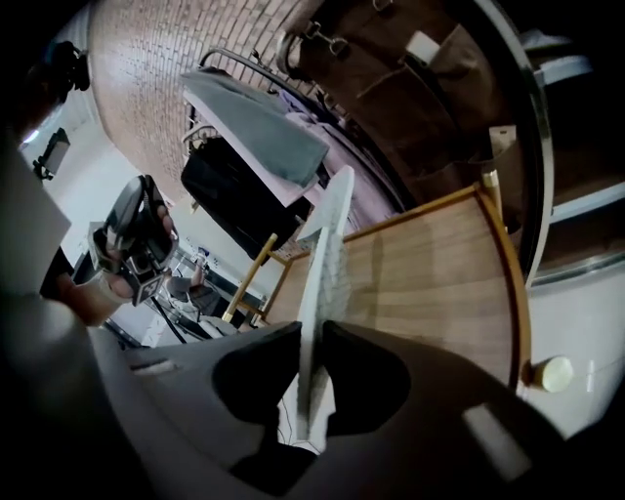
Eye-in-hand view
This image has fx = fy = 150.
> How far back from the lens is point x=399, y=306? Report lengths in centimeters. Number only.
17.3
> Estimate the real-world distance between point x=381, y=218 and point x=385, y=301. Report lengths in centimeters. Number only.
25.3
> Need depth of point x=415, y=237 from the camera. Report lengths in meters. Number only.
0.211
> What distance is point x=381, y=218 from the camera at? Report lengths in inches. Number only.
14.8
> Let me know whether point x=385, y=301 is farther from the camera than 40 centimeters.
no
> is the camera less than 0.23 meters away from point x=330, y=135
no
